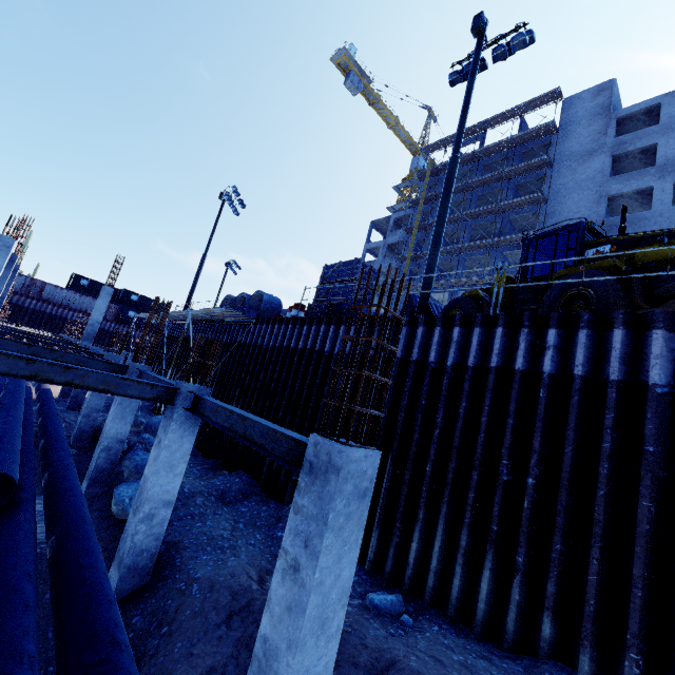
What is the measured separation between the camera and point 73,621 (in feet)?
13.5

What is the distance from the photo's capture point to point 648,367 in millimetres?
5449

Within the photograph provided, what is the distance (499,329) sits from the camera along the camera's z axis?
7.33 meters

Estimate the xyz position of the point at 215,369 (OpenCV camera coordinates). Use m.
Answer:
(-6.01, 1.59, 16.66)

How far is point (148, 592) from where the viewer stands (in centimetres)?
666

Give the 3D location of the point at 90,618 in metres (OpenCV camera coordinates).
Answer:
(-3.01, 3.43, 4.11)

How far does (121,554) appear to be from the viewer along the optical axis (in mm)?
6785

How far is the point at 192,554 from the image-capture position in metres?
7.61

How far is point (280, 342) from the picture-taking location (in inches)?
530

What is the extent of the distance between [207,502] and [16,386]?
32.4ft

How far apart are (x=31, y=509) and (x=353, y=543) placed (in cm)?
644

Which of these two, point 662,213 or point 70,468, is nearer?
point 70,468

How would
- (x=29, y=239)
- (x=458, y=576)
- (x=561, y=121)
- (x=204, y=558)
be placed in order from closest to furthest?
(x=458, y=576)
(x=204, y=558)
(x=561, y=121)
(x=29, y=239)

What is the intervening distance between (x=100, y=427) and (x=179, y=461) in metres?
11.3

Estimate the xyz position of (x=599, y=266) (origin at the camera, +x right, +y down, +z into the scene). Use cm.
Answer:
(650, -177, 838)

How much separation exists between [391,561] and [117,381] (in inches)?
272

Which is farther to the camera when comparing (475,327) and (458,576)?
(475,327)

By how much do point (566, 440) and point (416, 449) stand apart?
3.05 meters

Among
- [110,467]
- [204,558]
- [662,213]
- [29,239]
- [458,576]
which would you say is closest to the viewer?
[458,576]

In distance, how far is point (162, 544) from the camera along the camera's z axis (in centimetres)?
804

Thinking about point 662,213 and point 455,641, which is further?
point 662,213

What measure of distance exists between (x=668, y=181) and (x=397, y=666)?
120ft

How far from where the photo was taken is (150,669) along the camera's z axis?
17.4 feet
